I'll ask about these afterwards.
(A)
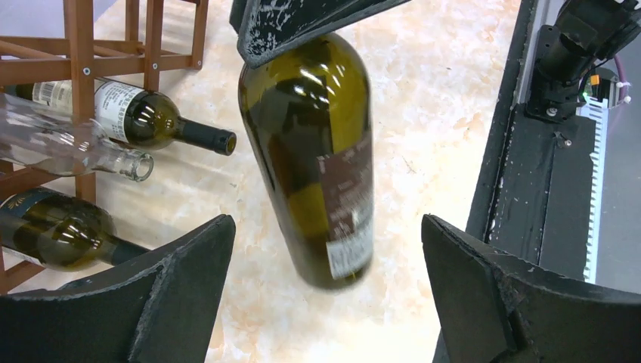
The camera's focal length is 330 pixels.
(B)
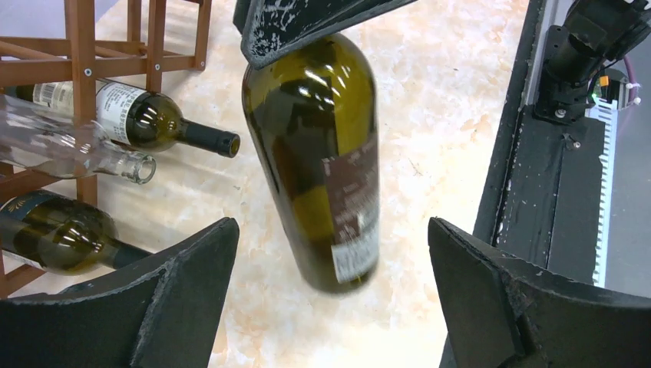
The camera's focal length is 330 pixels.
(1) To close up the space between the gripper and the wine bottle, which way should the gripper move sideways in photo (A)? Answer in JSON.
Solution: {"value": "left"}
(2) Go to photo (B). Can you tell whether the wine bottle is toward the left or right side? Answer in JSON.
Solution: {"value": "left"}
